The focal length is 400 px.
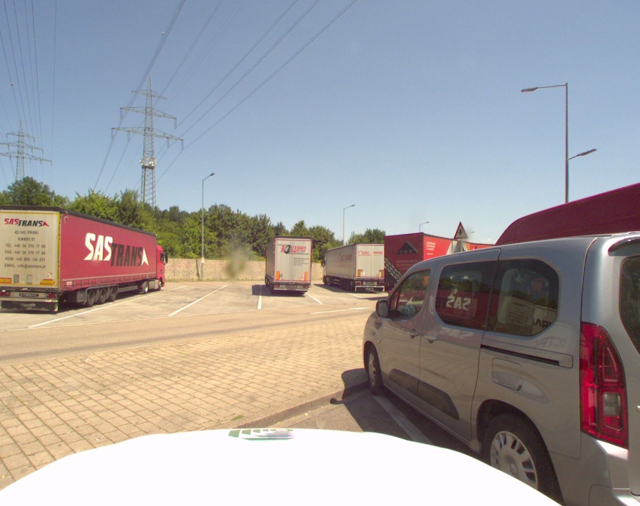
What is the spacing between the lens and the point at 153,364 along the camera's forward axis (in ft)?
19.3

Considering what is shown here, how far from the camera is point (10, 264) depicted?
1332cm

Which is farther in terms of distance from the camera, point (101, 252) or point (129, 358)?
point (101, 252)

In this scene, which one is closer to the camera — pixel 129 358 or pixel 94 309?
pixel 129 358

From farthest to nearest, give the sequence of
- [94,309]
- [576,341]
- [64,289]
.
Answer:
[94,309] → [64,289] → [576,341]

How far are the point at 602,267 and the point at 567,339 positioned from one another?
1.38 feet

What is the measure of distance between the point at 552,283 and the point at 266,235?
59.4 m

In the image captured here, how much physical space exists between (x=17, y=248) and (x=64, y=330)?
223 inches

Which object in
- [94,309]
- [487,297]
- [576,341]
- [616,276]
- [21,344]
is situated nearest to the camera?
[576,341]

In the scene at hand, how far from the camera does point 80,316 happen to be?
13.6 meters

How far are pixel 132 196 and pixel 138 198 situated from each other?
1816mm

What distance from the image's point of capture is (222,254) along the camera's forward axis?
52496mm

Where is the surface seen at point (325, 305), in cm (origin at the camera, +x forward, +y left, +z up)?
(2057, -11, -267)

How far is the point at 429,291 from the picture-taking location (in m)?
3.94

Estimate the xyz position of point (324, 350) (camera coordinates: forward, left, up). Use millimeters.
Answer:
(7720, -27, -1844)

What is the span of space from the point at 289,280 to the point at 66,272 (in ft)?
48.3

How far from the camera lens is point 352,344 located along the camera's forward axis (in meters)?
8.45

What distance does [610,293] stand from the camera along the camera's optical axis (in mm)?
2360

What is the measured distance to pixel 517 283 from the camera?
3.16 metres

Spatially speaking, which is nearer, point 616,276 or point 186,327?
point 616,276

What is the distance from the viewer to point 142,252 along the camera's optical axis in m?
23.7

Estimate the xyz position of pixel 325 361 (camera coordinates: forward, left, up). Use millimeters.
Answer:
(6663, -47, -1776)

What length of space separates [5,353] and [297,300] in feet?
59.5
